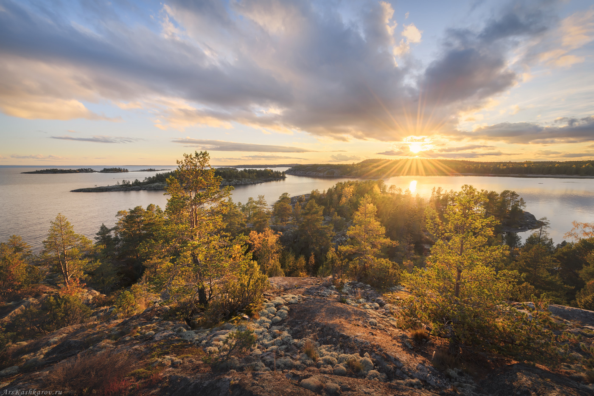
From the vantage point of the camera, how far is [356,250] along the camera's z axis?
24141 millimetres

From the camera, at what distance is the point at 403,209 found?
59188 millimetres

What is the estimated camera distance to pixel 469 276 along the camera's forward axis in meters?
9.72

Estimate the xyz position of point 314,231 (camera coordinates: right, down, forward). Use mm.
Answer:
(3536, 6985, 43219)

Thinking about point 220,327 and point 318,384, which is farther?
point 220,327

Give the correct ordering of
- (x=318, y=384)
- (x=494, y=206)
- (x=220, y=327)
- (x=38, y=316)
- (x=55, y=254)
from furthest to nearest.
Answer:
(x=494, y=206), (x=55, y=254), (x=38, y=316), (x=220, y=327), (x=318, y=384)

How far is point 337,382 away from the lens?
20.2 feet

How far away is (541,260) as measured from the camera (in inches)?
853

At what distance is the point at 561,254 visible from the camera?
28672 mm

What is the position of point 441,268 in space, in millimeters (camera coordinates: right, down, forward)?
(6812, 3311, 9875)

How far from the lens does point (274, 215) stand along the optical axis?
218 feet

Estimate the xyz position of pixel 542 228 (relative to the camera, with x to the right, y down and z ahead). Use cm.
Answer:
(7406, 922, 6338)

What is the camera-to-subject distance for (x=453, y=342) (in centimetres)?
788

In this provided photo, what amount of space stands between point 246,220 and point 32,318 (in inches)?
1617

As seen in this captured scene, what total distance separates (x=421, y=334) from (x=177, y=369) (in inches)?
380

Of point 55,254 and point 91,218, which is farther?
point 91,218

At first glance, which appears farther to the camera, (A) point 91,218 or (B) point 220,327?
(A) point 91,218

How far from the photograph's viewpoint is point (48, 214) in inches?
2618

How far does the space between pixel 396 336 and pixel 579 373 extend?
5234 mm

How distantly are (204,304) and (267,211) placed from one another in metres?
47.3

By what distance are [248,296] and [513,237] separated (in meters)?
69.3

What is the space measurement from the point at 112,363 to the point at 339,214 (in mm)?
68385

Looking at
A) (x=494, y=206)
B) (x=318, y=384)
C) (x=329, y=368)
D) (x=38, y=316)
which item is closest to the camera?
(x=318, y=384)
